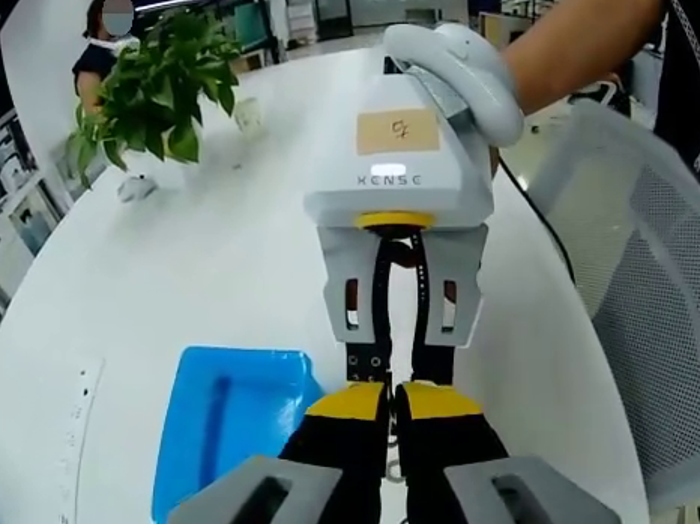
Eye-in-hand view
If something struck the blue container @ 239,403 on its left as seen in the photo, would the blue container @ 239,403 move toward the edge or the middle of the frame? the middle
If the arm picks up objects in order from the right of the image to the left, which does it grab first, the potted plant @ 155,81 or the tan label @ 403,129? the tan label
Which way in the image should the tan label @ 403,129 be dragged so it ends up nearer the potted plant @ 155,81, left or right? left
